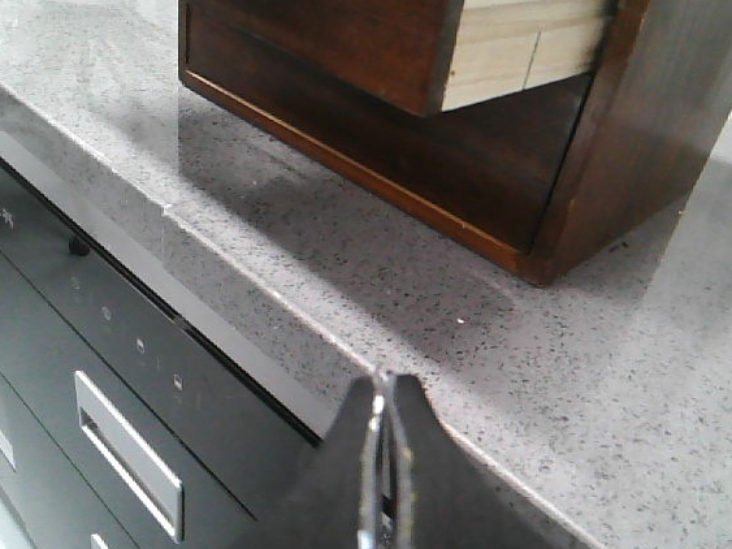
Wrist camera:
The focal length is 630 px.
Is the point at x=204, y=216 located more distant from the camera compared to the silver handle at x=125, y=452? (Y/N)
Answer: N
